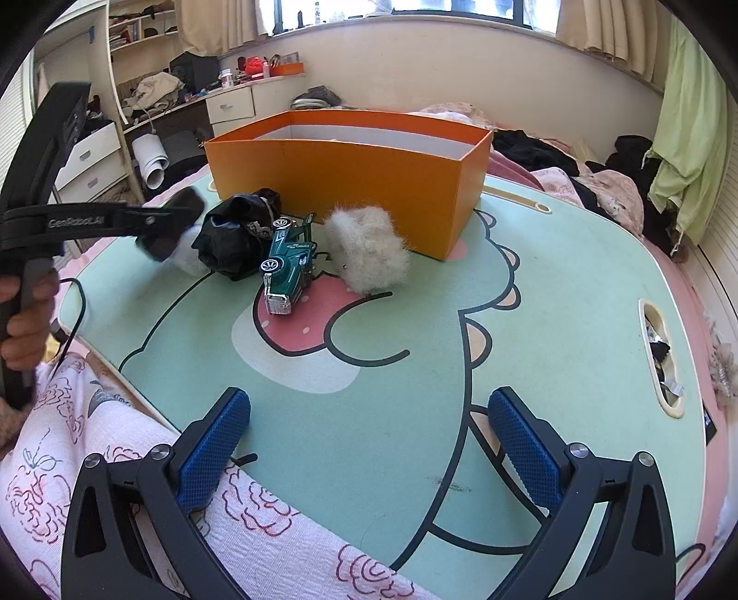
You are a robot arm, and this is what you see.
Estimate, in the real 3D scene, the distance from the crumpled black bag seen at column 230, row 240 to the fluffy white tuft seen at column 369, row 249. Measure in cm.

~8.9 centimetres

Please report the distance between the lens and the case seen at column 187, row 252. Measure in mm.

~179 millimetres

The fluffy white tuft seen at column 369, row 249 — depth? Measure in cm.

~14.5 centimetres

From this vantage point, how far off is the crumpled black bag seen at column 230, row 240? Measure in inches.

~6.3 inches

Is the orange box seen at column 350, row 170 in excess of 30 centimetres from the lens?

no

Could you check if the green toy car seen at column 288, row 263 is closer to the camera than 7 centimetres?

no

